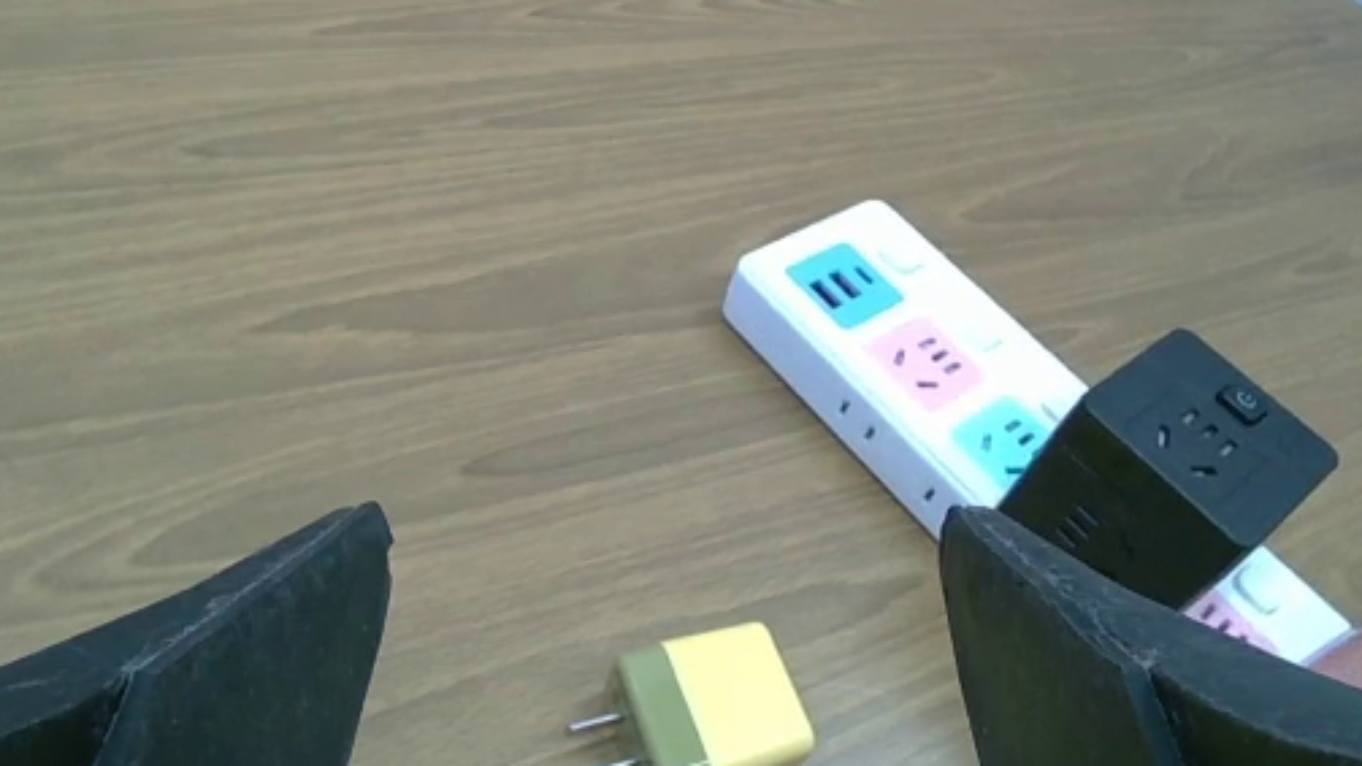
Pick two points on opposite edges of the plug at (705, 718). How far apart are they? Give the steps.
Physical size ≈ 4.9 cm
Endpoints: (621, 746), (796, 688)
Size in the image = √((796 - 621)² + (746 - 688)²) = 184 px
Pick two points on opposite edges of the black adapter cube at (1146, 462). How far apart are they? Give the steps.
Physical size ≈ 5.6 cm
Endpoints: (1078, 406), (1252, 549)
Size in the image = √((1252 - 1078)² + (549 - 406)²) = 225 px
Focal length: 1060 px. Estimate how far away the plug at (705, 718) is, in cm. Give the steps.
Depth = focal length × physical size / size in the image = 1060 × 4.9 / 184 = 28.2 cm
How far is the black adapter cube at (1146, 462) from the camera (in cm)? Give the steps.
Depth = focal length × physical size / size in the image = 1060 × 5.6 / 225 = 26.4 cm
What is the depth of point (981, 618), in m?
0.133
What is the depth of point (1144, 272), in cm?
47.7
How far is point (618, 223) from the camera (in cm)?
42.0
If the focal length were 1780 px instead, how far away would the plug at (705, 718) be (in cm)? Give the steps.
Depth = focal length × physical size / size in the image = 1780 × 4.9 / 184 = 47.4 cm
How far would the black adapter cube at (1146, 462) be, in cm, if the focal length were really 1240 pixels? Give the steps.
Depth = focal length × physical size / size in the image = 1240 × 5.6 / 225 = 30.9 cm
